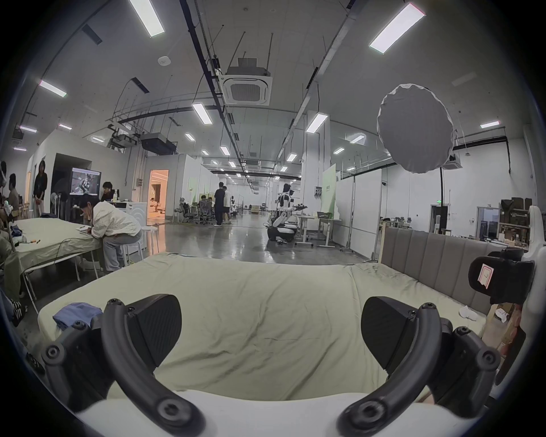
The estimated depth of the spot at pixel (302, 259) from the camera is 9.7 feet.
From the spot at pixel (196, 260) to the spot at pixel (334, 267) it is 3.5 feet.
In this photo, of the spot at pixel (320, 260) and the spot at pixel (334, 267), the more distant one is the spot at pixel (320, 260).
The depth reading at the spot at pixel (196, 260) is 3.6 feet.
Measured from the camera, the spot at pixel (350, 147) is 27.5 feet away.
